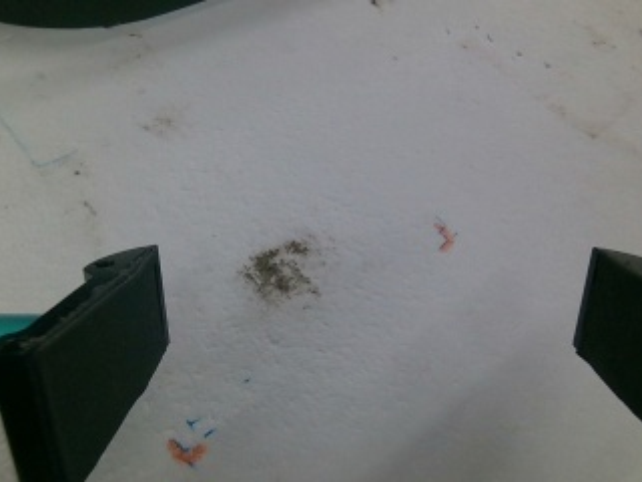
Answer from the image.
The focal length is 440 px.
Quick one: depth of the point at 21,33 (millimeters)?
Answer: Depth: 180 millimeters.
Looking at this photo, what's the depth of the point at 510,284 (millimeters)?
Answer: Around 140 millimeters.
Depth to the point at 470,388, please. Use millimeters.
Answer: About 121 millimeters from the camera.
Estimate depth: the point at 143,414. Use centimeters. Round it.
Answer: Estimated at 11 centimeters.
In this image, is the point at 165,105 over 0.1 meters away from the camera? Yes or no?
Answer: Yes
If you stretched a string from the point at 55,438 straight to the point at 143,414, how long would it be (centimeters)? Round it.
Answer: Just about 5 centimeters.
